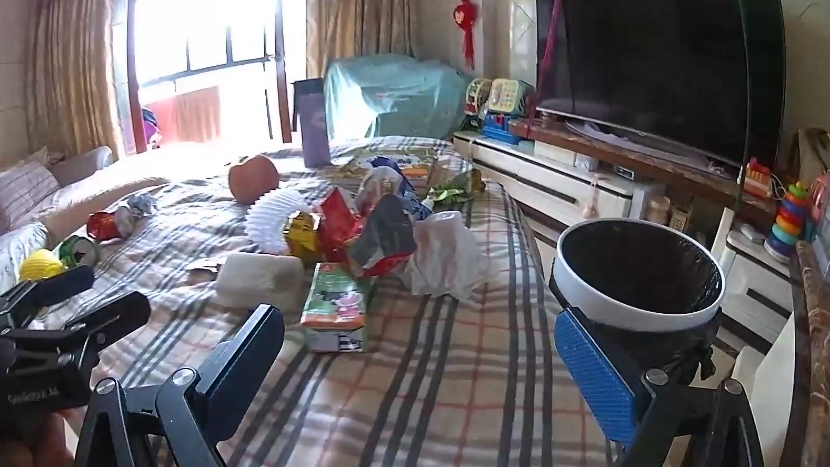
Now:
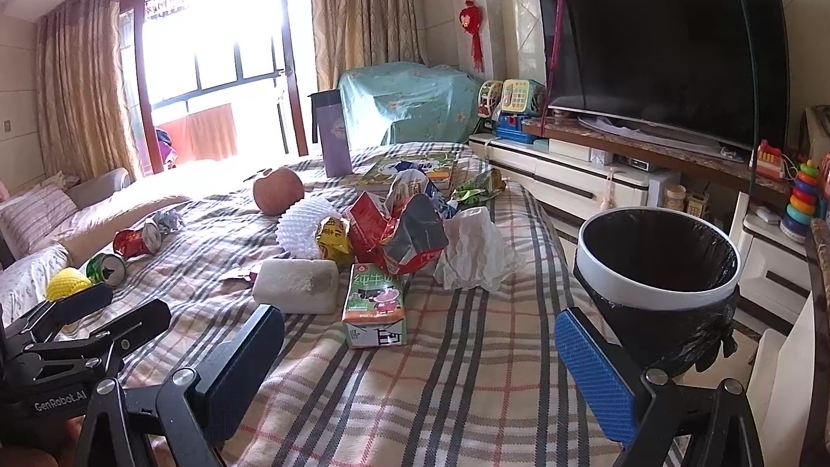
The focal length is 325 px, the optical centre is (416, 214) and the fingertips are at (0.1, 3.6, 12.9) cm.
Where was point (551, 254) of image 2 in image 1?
[526, 263]
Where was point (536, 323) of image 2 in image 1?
[505, 338]
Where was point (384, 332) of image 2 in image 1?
[344, 337]
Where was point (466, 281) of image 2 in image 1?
[435, 288]
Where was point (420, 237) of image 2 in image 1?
[388, 239]
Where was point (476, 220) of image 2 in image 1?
[448, 224]
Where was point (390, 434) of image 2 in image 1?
[344, 447]
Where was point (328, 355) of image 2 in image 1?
[287, 358]
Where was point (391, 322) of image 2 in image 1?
[351, 328]
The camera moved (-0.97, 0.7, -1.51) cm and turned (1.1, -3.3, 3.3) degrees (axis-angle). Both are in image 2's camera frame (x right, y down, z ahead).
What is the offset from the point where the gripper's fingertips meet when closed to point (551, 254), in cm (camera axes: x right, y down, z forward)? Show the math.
Match in image 1: (526, 263)
Lens distortion: small
With the camera's turn undone = (526, 263) rotated by (-1.1, 3.3, -3.3) degrees = (551, 263)
Disparity in y = 263 - 254 = 9 px, too small to triangulate
Depth by eye ≈ 31.6 cm
Right of the camera ≈ 14.0 cm
Down from the camera ≈ 4.1 cm
Offset = (right, down, depth) - fingertips = (14.0, 4.1, 31.6) - (0.1, 3.6, 12.9) = (13.9, 0.5, 18.7) cm
Would closing now pinch that exact spot? no
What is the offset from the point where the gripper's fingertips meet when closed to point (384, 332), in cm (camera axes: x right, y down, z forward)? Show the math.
Match in image 1: (344, 337)
Lens distortion: too large to triangulate
Depth by eye ≈ 23.6 cm
Right of the camera ≈ -2.5 cm
Down from the camera ≈ 9.0 cm
Offset = (right, down, depth) - fingertips = (-2.5, 9.0, 23.6) - (0.1, 3.6, 12.9) = (-2.6, 5.4, 10.7) cm
Would closing now pinch that exact spot? no
